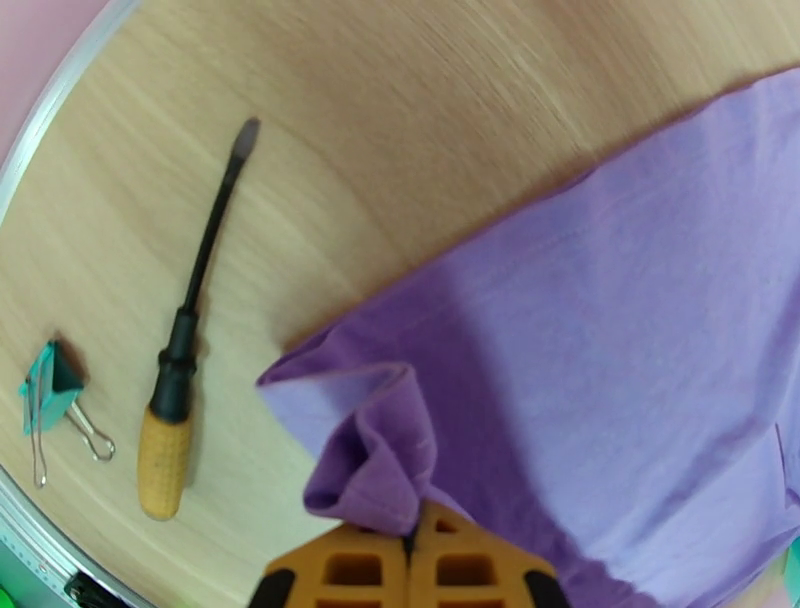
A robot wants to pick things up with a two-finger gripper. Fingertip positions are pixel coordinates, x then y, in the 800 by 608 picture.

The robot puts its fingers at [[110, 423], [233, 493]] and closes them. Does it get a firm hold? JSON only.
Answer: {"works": true}

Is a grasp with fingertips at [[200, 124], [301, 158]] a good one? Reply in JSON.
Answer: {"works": false, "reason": "slips"}

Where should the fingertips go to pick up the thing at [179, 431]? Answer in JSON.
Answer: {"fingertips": [[140, 337], [226, 376]]}

